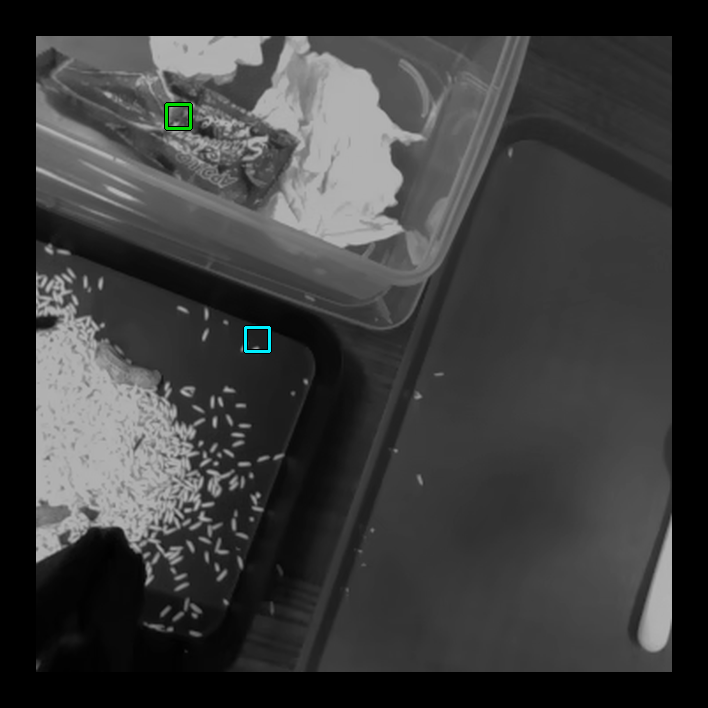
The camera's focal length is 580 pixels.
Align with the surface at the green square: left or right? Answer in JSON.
{"estimate": "left"}
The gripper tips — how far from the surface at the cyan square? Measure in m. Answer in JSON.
{"estimate_m": 0.243}
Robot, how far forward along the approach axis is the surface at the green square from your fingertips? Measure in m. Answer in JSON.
{"estimate_m": 0.253}
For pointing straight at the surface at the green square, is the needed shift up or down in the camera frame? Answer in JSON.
{"estimate": "up"}
